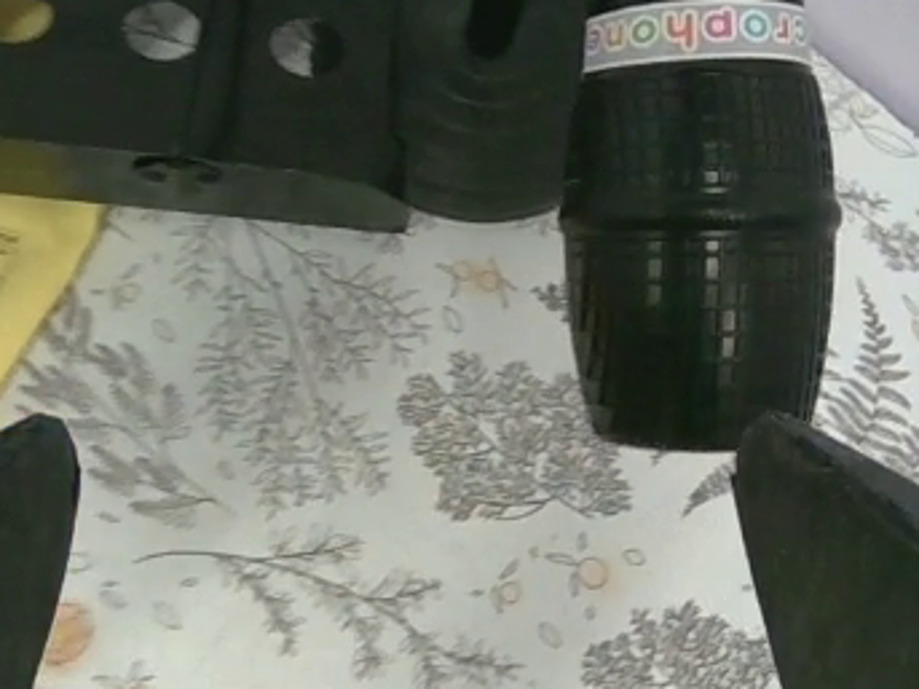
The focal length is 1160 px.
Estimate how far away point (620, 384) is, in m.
0.19
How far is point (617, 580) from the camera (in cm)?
34.5
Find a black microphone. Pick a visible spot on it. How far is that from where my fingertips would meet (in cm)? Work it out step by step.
Where the fingertips would meet: at (403, 437), depth ≈ 14.9 cm
Black microphone: at (703, 213), depth ≈ 17.2 cm
Ahead = object depth − fingertip depth = 17.2 − 14.9 = 2.3 cm
Right of the fingertips ≈ 4.4 cm
Down from the fingertips ≈ -3.0 cm
Distance = √(ahead² + right² + down²) = √(2.3² + 4.4² + (-3.0)²) = 5.8 cm
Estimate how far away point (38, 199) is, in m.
0.36
